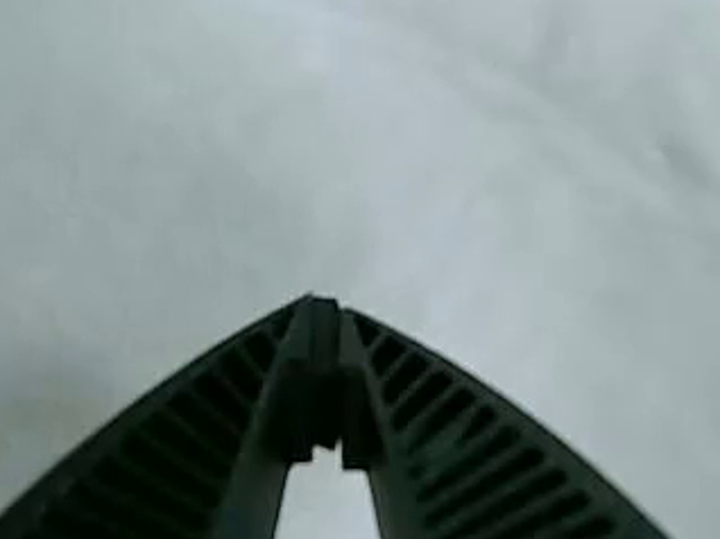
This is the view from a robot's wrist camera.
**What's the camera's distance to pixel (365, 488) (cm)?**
Around 15.8 centimetres.

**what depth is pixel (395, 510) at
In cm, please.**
It's 9.7 centimetres away.

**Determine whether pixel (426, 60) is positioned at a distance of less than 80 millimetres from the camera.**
no

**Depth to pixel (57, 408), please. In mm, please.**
It's about 158 millimetres away.

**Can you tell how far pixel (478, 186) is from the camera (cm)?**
Pixel (478, 186) sits about 17.0 centimetres away.

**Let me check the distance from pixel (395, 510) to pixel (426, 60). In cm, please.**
9.8 centimetres

